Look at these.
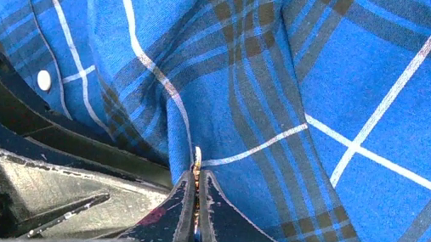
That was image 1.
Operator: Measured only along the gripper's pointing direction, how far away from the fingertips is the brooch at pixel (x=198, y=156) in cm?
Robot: 2.0
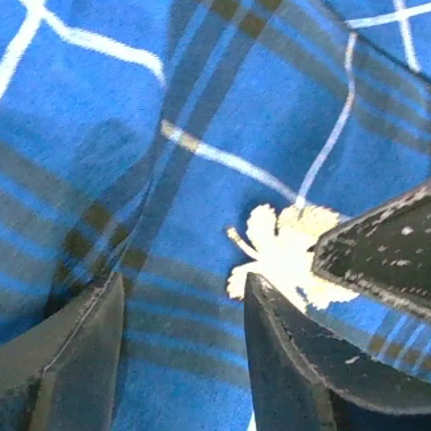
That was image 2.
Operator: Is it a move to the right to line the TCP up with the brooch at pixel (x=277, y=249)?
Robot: Yes
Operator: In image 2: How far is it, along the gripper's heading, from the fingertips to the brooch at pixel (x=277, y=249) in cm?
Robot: 1.9
